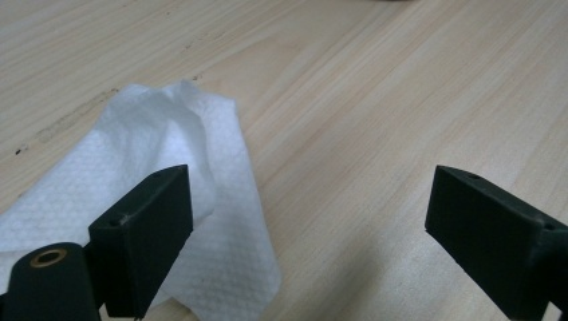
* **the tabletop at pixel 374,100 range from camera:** 16 centimeters
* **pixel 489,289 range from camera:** 7 centimeters
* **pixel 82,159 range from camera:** 13 centimeters
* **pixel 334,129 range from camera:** 15 centimeters
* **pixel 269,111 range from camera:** 15 centimeters
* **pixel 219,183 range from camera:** 12 centimeters
